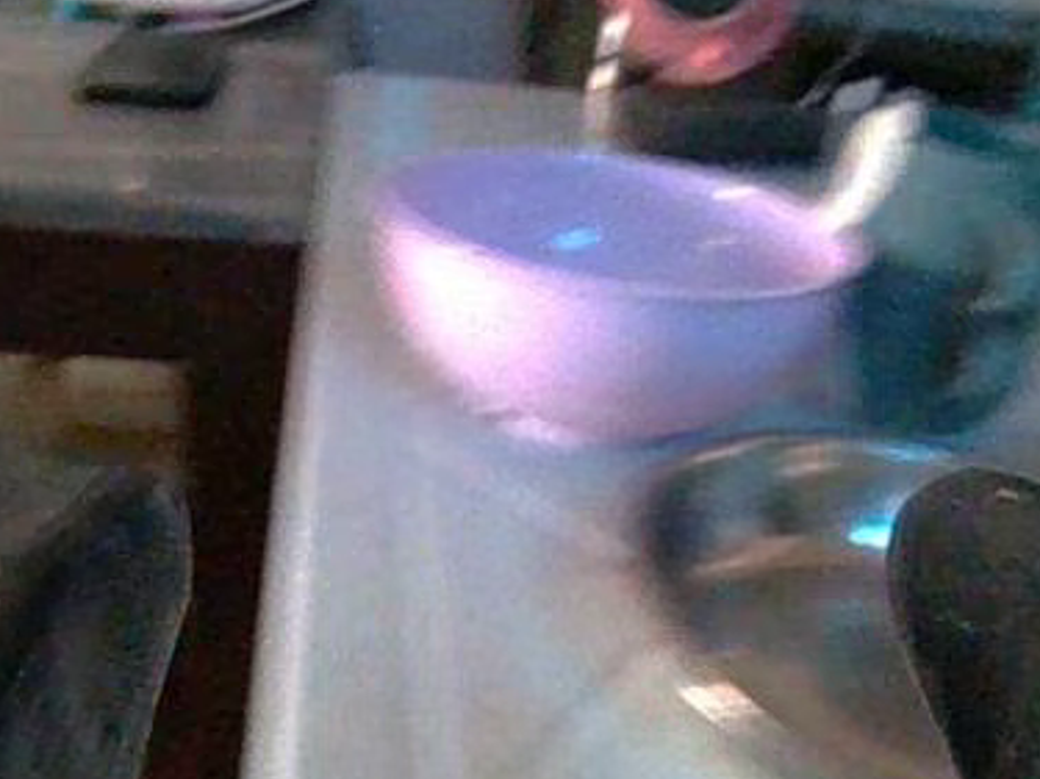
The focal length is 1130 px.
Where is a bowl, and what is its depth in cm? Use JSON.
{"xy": [603, 298], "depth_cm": 27.0}
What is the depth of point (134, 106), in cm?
60.5
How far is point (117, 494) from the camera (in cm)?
8.8
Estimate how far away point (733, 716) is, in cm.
22.4
